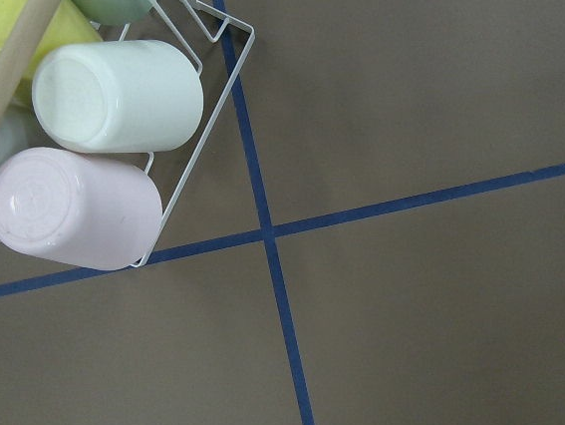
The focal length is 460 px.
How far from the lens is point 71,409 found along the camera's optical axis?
0.40m

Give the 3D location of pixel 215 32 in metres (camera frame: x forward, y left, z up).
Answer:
(0.409, 0.059, 0.159)

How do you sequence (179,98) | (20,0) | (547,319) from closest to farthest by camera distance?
1. (20,0)
2. (179,98)
3. (547,319)

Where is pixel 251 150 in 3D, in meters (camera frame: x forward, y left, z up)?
(0.406, 0.027, 0.055)

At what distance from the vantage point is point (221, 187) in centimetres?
40.5

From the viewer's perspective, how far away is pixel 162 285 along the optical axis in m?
0.40

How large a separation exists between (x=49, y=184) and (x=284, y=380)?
25.4 cm

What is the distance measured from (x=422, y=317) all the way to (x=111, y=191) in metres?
0.27

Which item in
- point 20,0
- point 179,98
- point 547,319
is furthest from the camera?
point 547,319

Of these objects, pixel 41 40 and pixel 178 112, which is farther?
pixel 178 112

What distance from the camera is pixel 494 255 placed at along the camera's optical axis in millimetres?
398

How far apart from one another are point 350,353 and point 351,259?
0.08 meters

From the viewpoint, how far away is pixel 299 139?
405 millimetres

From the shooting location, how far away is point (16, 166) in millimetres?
245

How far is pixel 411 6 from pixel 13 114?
328 mm

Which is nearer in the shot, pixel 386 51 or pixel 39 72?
pixel 39 72

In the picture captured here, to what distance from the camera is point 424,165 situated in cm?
40.2

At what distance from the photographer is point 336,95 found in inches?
15.98

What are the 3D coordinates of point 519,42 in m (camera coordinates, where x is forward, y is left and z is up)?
(0.405, -0.208, 0.149)

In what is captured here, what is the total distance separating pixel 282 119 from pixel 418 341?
22.4cm

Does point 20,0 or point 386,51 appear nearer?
point 20,0

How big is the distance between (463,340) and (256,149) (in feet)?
0.80

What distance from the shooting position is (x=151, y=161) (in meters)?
0.40
